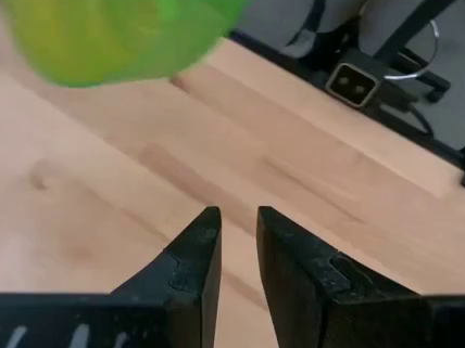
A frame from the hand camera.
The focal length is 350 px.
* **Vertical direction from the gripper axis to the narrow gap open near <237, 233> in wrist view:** down
